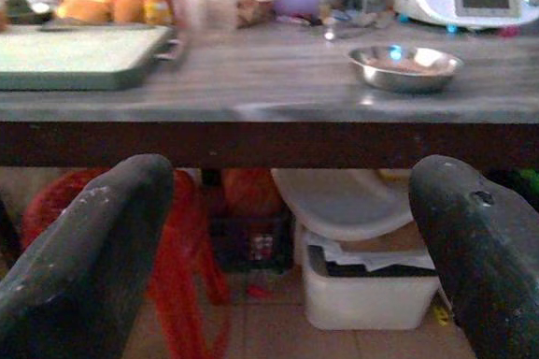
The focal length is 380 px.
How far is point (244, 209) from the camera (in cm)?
103.6
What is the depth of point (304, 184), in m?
0.970
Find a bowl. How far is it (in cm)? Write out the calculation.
Location: (383, 75)
Edges: (352, 64), (454, 74)
Span in pixels = √((454 - 352)² + (74 - 64)²) = 102 px
True span ≈ 11.4 cm
Distance = focal length × true span / span in pixels = 380 × 11.4 / 102 = 42.5 cm
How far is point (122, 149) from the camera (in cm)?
41.1
